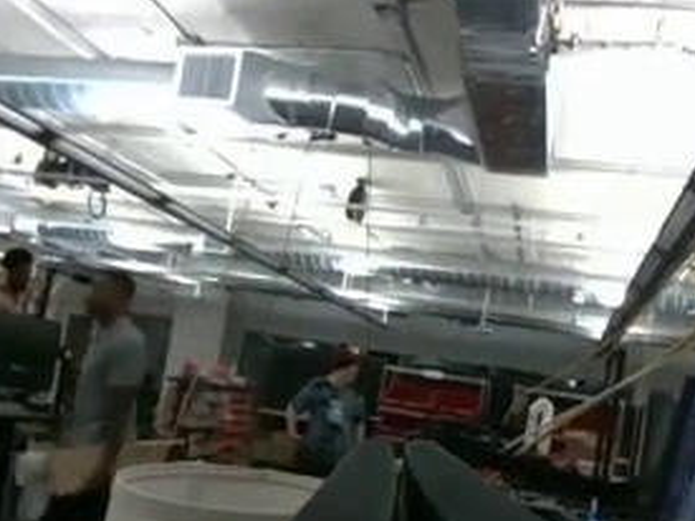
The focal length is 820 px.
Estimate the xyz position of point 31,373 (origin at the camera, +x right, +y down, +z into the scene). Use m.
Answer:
(-1.676, 0.596, 4.256)

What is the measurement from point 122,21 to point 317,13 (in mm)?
897

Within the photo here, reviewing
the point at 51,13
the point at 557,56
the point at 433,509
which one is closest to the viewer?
the point at 433,509

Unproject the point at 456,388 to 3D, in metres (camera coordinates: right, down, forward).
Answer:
(0.665, 0.788, 5.014)

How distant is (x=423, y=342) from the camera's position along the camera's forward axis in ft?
17.07

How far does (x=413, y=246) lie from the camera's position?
17.183ft

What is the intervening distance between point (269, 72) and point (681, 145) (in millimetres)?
1776

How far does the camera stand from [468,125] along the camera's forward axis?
365.4 cm

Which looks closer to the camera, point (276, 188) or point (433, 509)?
point (433, 509)

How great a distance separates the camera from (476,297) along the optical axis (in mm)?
5173

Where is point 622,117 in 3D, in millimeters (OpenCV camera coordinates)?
(1128, -580, 3447)

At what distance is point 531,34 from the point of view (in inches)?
101.21

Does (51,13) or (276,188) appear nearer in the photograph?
(51,13)

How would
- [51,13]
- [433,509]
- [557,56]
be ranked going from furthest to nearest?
[51,13] → [557,56] → [433,509]

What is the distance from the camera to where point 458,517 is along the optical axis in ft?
0.26

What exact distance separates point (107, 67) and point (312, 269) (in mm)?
2045

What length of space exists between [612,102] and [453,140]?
67.8cm

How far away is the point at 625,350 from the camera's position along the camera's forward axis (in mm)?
4870

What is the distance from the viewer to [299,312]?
538.9cm

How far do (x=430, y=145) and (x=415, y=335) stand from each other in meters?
1.83

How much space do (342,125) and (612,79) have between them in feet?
3.63

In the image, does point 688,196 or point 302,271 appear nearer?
point 688,196

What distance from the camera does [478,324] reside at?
5.20 meters
